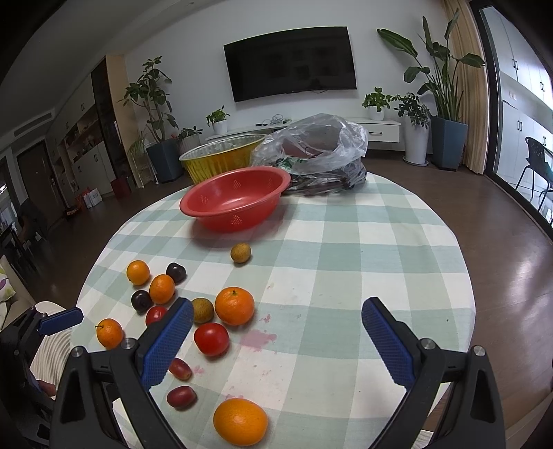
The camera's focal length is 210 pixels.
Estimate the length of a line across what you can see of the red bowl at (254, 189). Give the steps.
Actual size: about 16.1 cm
Edges: (189, 216), (289, 182)
Size in pixels = sqrt((289 - 189)^2 + (216 - 182)^2) = 106 px
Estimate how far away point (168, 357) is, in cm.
7.7
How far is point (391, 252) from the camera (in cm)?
24.9
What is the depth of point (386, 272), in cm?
22.5
